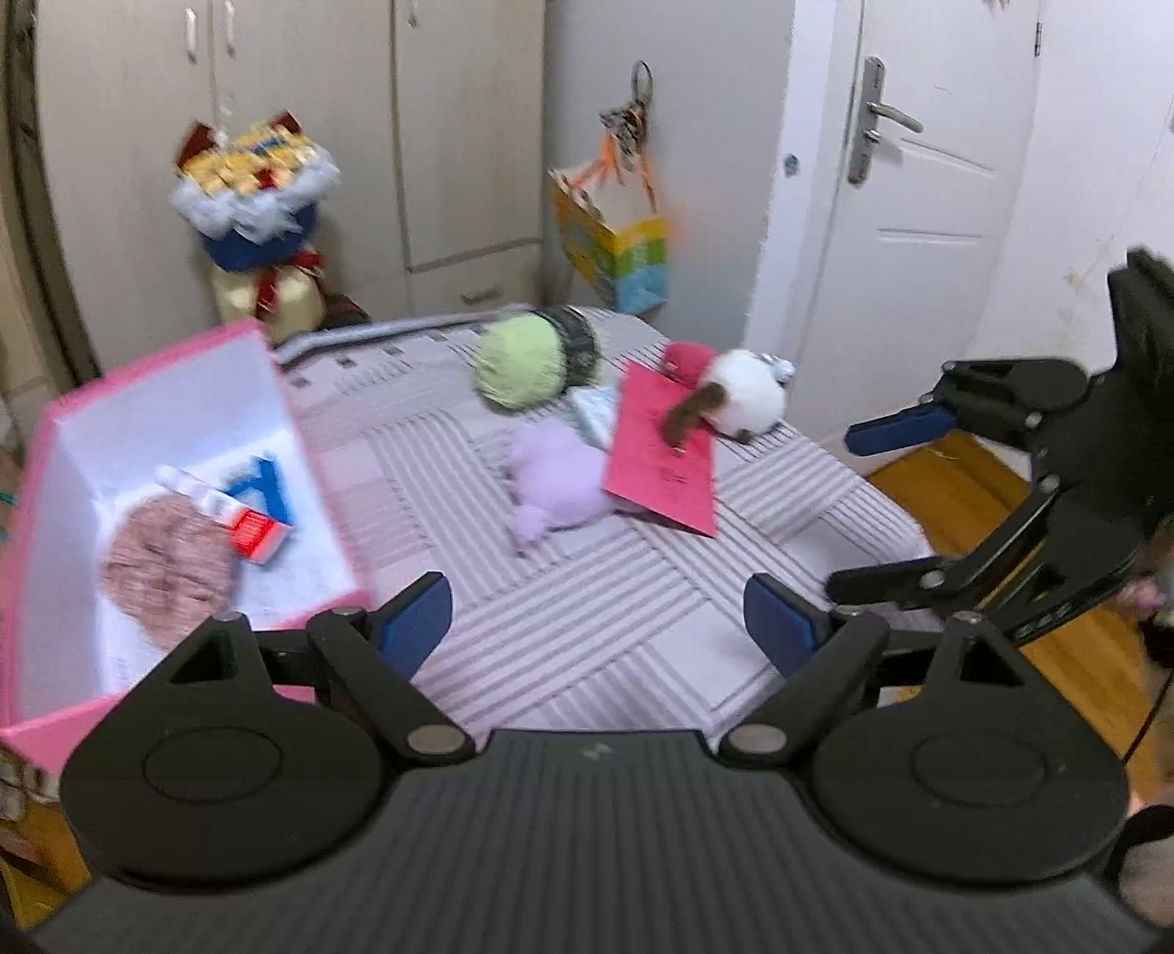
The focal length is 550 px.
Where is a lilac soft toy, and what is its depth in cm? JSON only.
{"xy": [555, 485], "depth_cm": 36.0}
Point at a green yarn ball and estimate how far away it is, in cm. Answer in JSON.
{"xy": [522, 364], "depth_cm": 42.9}
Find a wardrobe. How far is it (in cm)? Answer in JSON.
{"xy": [348, 110], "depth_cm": 81.6}
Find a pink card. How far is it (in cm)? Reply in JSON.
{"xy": [661, 456], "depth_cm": 41.1}
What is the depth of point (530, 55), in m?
0.964
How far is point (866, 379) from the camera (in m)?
1.120
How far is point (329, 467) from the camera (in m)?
0.402
